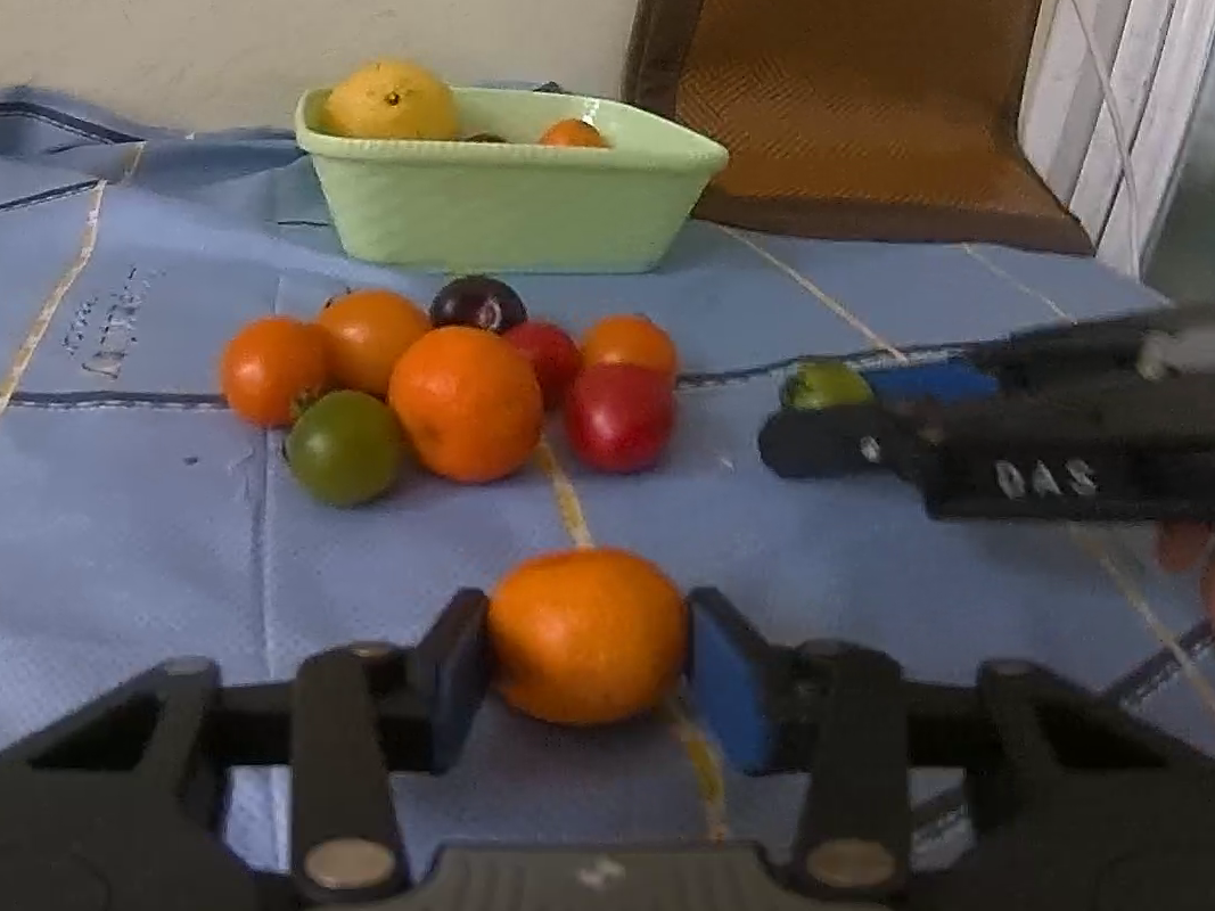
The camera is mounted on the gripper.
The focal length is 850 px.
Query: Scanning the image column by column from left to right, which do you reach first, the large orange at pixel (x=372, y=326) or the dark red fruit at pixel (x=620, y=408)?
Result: the large orange
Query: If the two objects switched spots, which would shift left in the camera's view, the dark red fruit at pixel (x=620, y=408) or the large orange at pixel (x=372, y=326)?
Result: the dark red fruit
